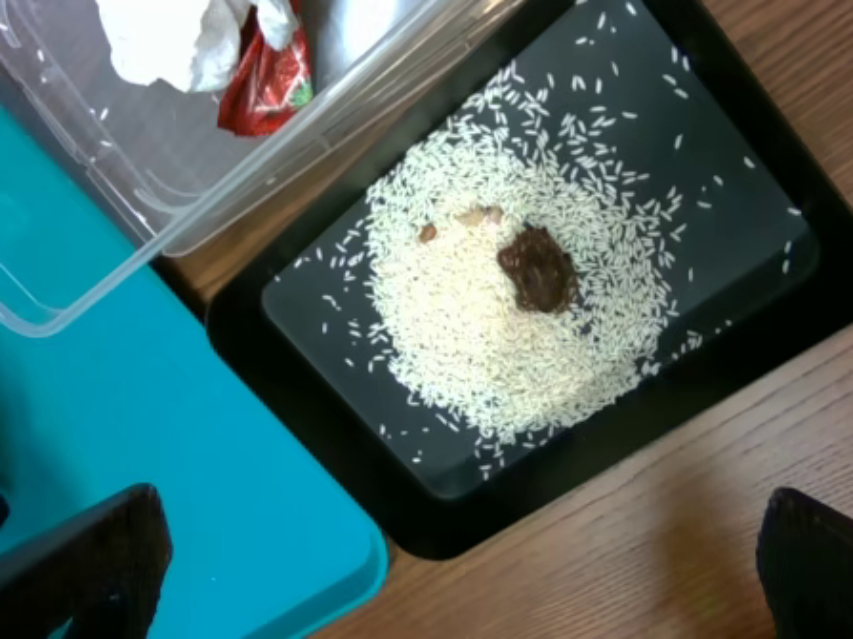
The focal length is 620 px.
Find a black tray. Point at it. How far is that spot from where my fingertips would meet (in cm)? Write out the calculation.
Where the fingertips would meet: pixel (458, 520), depth ≈ 9.5 cm
Black tray: pixel (768, 302), depth ≈ 29.9 cm
Ahead = object depth − fingertip depth = 29.9 − 9.5 = 20.4 cm
Right of the fingertips ≈ 14.9 cm
Down from the fingertips ≈ -3.1 cm
Straight-line distance = √(ahead² + right² + down²) = √(20.4² + 14.9² + (-3.1)²) = 25.5 cm
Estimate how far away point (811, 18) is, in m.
0.260
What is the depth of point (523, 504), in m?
0.327
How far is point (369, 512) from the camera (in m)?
0.335
